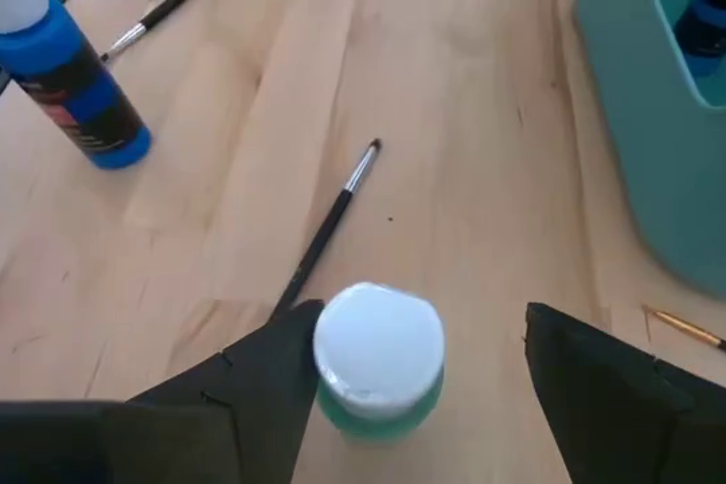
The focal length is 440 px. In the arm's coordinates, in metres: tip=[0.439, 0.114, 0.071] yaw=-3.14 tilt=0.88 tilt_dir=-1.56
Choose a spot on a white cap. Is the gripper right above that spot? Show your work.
White cap: pixel (377, 352)
Where the gripper would land: (431, 318)
Offset right in the image ≈ -0.013 m
Offset up in the image ≈ -0.014 m
Image right, in the arm's axes = (cos(yaw), sin(yaw)) = (cos(-3.14), sin(-3.14)) = (-1.000, -0.002)
Image up, in the arm's axes = (-sin(yaw), cos(yaw)) = (0.002, -1.000)
Move = offset right · image right + offset up · image up = -0.013 · (-1.000, -0.002) + (-0.014) · (0.002, -1.000) = (0.013, 0.014) m
New position = tip + move = (0.439, 0.114) + (0.013, 0.014) = (0.452, 0.128) m
Length of the move = √(0.013² + 0.014²) = 0.019 m
Lined up (within 0.02 m)? 0.019 < 0.02, so yes
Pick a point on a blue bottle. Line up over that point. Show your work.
Blue bottle: pixel (79, 93)
Where the gripper would land: (431, 318)
Offset right in the image ≈ -0.147 m
Offset up in the image ≈ 0.111 m
Image right, in the arm's axes = (cos(yaw), sin(yaw)) = (cos(-3.14), sin(-3.14)) = (-1.000, -0.002)
Image up, in the arm's axes = (-sin(yaw), cos(yaw)) = (0.002, -1.000)
Move = offset right · image right + offset up · image up = -0.147 · (-1.000, -0.002) + 0.111 · (0.002, -1.000) = (0.147, -0.111) m
New position = tip + move = (0.439, 0.114) + (0.147, -0.111) = (0.586, 0.003) m
Length of the move = √(0.147² + (-0.111)²) = 0.184 m
Lined up already (within 0.02 m)? 0.184 ≥ 0.02, so no
